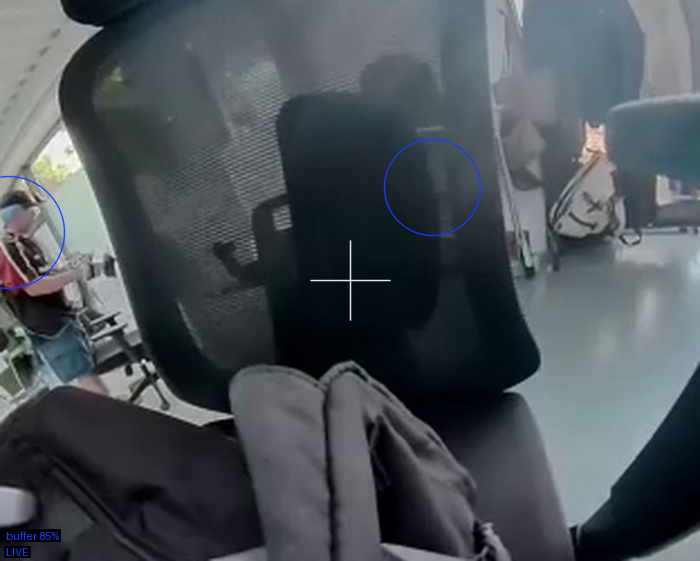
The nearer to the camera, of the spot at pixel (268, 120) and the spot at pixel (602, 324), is the spot at pixel (268, 120).
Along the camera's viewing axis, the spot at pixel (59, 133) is 117.5in out.
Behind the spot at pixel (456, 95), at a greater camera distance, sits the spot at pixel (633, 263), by 51.8in.
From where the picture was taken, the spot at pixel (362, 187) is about 12.5in away.
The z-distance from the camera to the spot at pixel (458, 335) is 13.0in.
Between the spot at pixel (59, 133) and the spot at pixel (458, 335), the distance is 175.8in.
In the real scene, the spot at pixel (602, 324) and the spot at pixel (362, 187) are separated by 54.8in, point to point.
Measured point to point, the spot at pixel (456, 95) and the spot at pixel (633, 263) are 76.7in apart.
